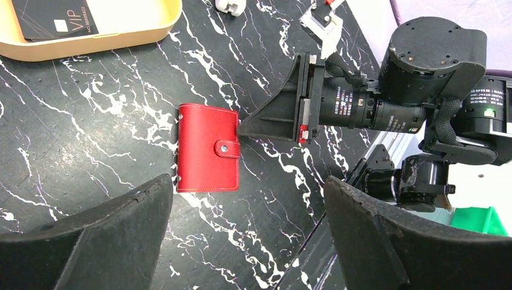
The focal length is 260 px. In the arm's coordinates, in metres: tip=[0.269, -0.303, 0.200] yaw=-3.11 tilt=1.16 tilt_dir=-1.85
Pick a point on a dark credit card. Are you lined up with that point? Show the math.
Dark credit card: pixel (54, 19)
Where the gripper would land if it went straight down: (158, 187)
Offset right in the picture ≈ -0.112 m
Offset up in the picture ≈ 0.148 m
Picture right, in the arm's axes = (cos(yaw), sin(yaw)) = (cos(-3.11), sin(-3.11)) = (-1.000, -0.032)
Picture up, in the arm's axes = (-sin(yaw), cos(yaw)) = (0.032, -1.000)
Move = offset right · picture right + offset up · picture up = -0.112 · (-1.000, -0.032) + 0.148 · (0.032, -1.000) = (0.117, -0.144) m
Target = tip + move = (0.269, -0.303) + (0.117, -0.144) = (0.386, -0.447) m
Distance to move = √(0.117² + (-0.144)²) = 0.186 m
Lined up (within 0.02 m)? 0.186 ≥ 0.02, so no
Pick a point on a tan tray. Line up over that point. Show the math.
Tan tray: pixel (141, 29)
Where the gripper would land if it went straight down: (158, 187)
Offset right in the picture ≈ -0.040 m
Offset up in the picture ≈ 0.158 m
Picture right, in the arm's axes = (cos(yaw), sin(yaw)) = (cos(-3.11), sin(-3.11)) = (-1.000, -0.032)
Picture up, in the arm's axes = (-sin(yaw), cos(yaw)) = (0.032, -1.000)
Move = offset right · picture right + offset up · picture up = -0.040 · (-1.000, -0.032) + 0.158 · (0.032, -1.000) = (0.045, -0.157) m
Target = tip + move = (0.269, -0.303) + (0.045, -0.157) = (0.314, -0.460) m
Distance to move = √(0.045² + (-0.157)²) = 0.163 m
Already lined up (within 0.02 m)? 0.163 ≥ 0.02, so no
